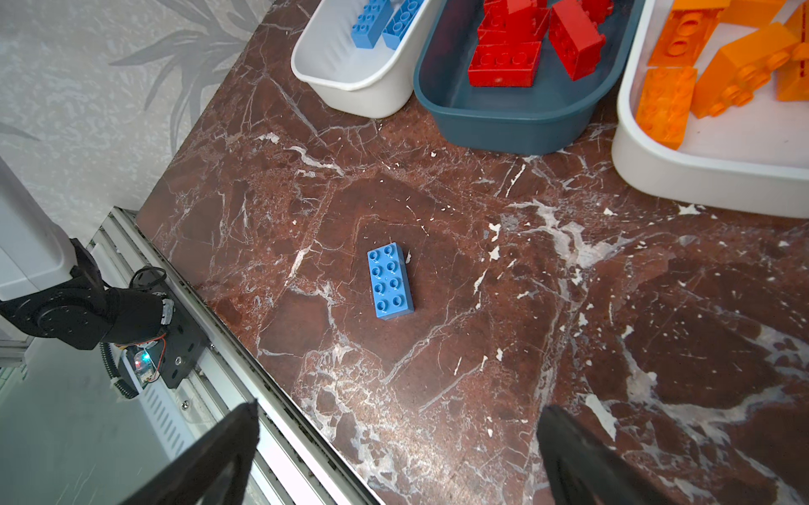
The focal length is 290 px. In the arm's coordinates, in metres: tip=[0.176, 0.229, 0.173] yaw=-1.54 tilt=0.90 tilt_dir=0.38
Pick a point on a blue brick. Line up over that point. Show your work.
Blue brick: at (386, 258)
Going straight down, the gripper lands at: (468, 387)
Offset right in the picture ≈ -0.067 m
Offset up in the picture ≈ 0.108 m
Picture right, in the arm's axes = (cos(yaw), sin(yaw)) = (cos(-1.54), sin(-1.54)) = (0.031, -1.000)
Picture up, in the arm's axes = (-sin(yaw), cos(yaw)) = (1.000, 0.031)
Move = offset right * picture right + offset up * picture up = -0.067 * (0.031, -1.000) + 0.108 * (1.000, 0.031) = (0.106, 0.070) m
Target = tip + move = (0.176, 0.229) + (0.106, 0.070) = (0.282, 0.299) m
Length of the move = sqrt(0.106^2 + 0.070^2) = 0.127 m
Already lined up (within 0.02 m)? 0.127 >= 0.02, so no
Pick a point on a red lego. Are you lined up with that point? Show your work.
Red lego: at (577, 41)
Going straight down, the gripper lands at: (468, 387)
Offset right in the picture ≈ 0.125 m
Offset up in the picture ≈ 0.267 m
Picture right, in the arm's axes = (cos(yaw), sin(yaw)) = (cos(-1.54), sin(-1.54)) = (0.031, -1.000)
Picture up, in the arm's axes = (-sin(yaw), cos(yaw)) = (1.000, 0.031)
Move = offset right * picture right + offset up * picture up = 0.125 * (0.031, -1.000) + 0.267 * (1.000, 0.031) = (0.271, -0.117) m
Target = tip + move = (0.176, 0.229) + (0.271, -0.117) = (0.447, 0.112) m
Length of the move = sqrt(0.271^2 + (-0.117)^2) = 0.295 m
Lined up (within 0.02 m)? 0.295 >= 0.02, so no
